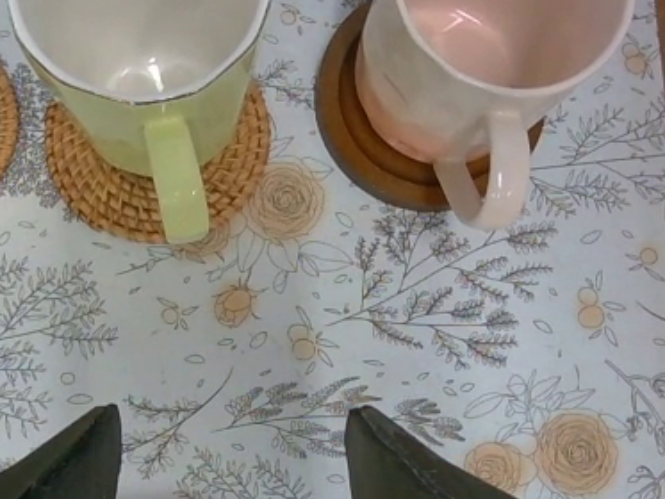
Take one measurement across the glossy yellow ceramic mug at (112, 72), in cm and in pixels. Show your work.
Real span ≈ 6.7 cm
Opposite edges: (38, 72), (250, 72)
Apparent span = 250 - 38 = 212 px
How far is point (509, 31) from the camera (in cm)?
31.7
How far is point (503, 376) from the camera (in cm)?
32.7
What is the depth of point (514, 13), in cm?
30.6
